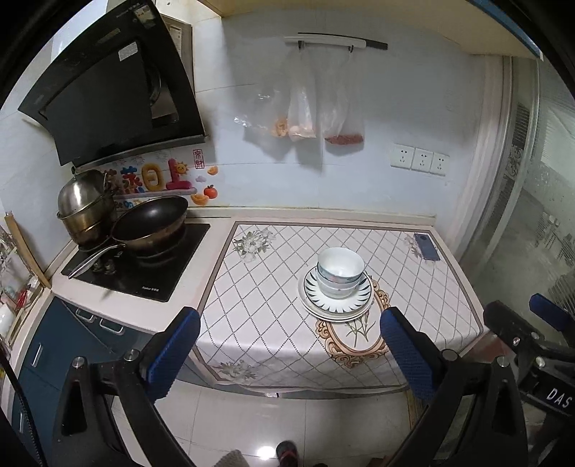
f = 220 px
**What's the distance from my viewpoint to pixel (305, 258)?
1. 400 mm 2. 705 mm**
2. 705 mm

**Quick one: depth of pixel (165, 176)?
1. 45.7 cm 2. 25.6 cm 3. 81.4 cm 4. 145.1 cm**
3. 81.4 cm

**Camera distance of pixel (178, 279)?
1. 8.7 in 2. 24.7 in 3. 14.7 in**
2. 24.7 in

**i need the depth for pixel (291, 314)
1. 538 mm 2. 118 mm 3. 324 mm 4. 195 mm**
1. 538 mm

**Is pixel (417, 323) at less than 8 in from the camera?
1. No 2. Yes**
1. No

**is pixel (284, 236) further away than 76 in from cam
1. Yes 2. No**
2. No

